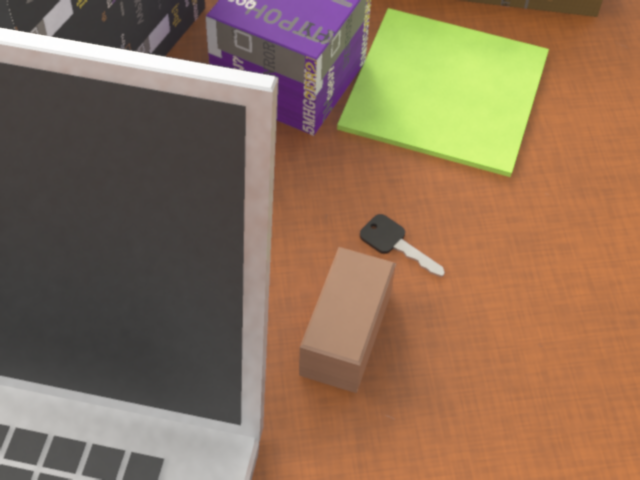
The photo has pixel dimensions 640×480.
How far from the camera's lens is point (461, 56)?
2.212ft

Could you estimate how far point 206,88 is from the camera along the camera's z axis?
367mm

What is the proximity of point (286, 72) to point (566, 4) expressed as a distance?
0.209 m

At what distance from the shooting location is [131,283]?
44.9 cm

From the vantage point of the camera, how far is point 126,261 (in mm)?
440

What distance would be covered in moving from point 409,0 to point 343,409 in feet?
0.981

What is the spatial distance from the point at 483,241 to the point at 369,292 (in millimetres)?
92

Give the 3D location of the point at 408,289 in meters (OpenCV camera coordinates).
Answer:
(0.047, 0.027, 0.579)

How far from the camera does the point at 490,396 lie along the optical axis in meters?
0.544

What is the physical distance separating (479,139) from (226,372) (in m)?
0.237

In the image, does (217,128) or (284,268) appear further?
(284,268)

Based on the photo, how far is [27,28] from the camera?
52.2cm

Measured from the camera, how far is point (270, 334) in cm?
56.1

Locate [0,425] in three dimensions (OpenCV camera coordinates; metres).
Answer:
(-0.152, 0.088, 0.513)

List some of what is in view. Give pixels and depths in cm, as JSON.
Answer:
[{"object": "key", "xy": [393, 239], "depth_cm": 59.4}, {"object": "tile", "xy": [445, 91], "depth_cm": 65.7}]

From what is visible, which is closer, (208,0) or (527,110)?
(527,110)

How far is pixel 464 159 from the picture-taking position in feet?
2.056

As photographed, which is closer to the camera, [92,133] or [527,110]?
[92,133]
